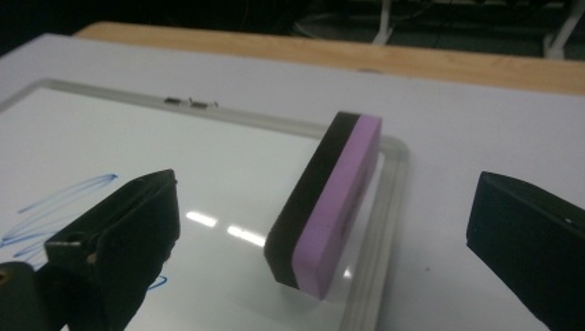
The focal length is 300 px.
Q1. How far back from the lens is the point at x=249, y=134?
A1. 26.6 cm

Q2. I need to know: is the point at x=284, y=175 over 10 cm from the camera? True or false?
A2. True

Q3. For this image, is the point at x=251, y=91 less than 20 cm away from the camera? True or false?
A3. False

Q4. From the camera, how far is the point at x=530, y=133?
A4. 23.8 cm

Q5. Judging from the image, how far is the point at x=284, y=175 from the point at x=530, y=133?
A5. 20.0 cm

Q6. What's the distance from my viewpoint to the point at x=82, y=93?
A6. 34.6 cm

